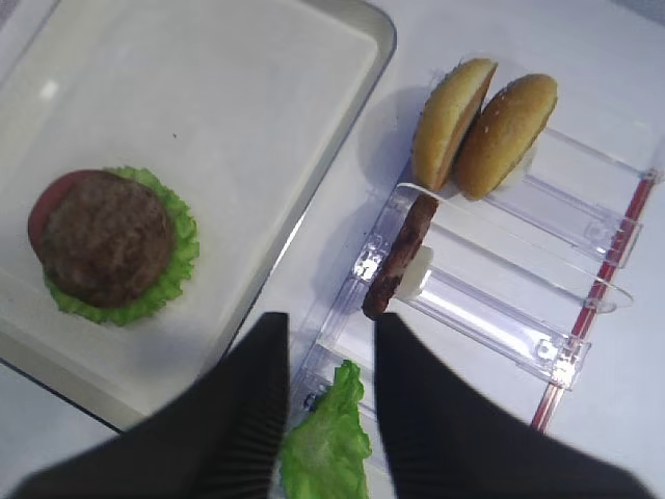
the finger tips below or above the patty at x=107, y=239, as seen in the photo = below
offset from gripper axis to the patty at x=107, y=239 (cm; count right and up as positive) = [-15.7, -6.7]
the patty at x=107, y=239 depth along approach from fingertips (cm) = 22.5
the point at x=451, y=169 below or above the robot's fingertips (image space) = above
